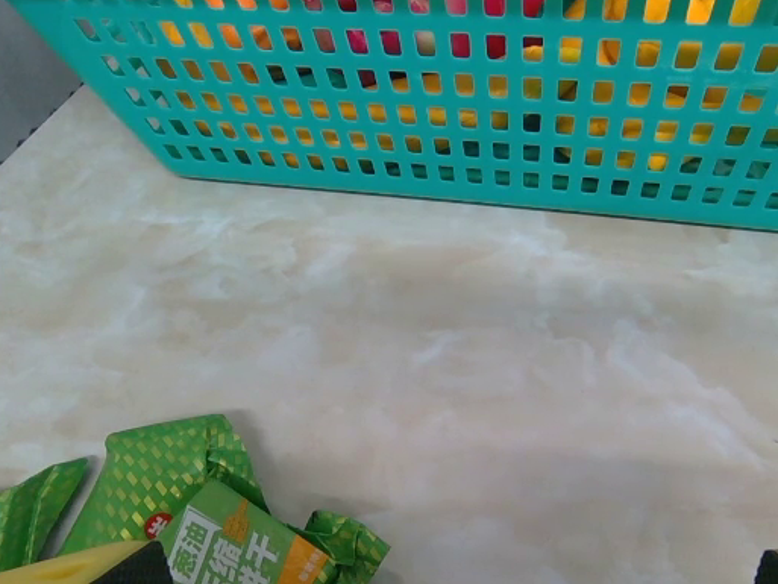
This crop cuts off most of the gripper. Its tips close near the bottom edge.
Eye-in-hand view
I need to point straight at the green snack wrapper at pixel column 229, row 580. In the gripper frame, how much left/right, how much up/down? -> Left: 2.1 inches / down: 1.3 inches.
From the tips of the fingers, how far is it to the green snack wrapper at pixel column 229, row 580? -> About 2.8 inches.
